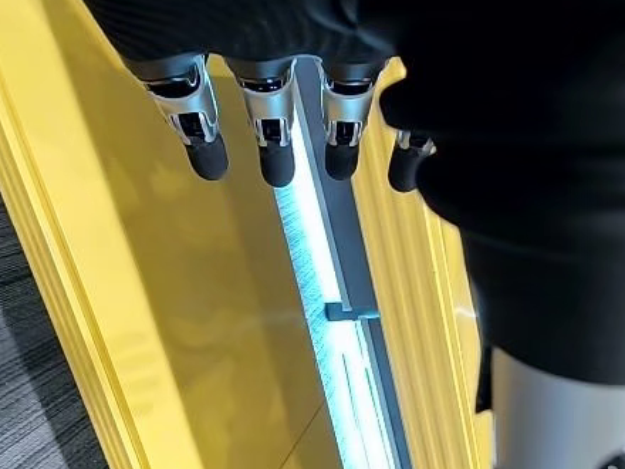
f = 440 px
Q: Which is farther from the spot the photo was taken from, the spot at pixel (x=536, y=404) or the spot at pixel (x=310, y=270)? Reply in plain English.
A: The more distant is the spot at pixel (x=310, y=270).
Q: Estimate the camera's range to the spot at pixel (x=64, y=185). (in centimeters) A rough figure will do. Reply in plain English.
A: 45 centimetres.
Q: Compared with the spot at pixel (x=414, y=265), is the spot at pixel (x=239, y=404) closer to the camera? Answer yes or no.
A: no
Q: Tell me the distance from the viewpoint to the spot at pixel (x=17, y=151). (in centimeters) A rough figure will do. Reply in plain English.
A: The spot at pixel (x=17, y=151) sits about 42 centimetres away.
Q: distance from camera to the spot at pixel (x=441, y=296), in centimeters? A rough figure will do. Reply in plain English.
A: Maybe 31 centimetres.
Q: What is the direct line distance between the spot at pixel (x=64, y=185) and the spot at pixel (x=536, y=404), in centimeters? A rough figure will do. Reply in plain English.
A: It's about 49 centimetres.
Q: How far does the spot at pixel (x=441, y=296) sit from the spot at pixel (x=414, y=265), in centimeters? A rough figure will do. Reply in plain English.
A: It comes to 3 centimetres.
